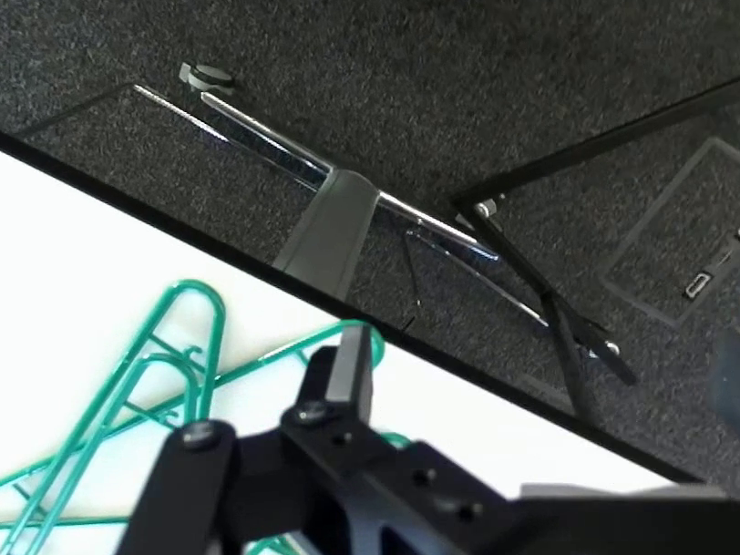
What depth does the camera see the surface at (642, 345) at? Give it in centimetres. Number only.
=> 125.9
What depth does the camera see the surface at (267, 499) at? Give it in centimetres. Number only.
=> 11.3
What depth does the camera see the surface at (52, 397) at? Give it in centimetres. Number only.
=> 51.5
What depth does the camera see the surface at (263, 28) at? Give it in centimetres. Number only.
=> 108.7
What depth does the camera see the surface at (412, 33) at? Give it in centimetres. Number only.
=> 106.0
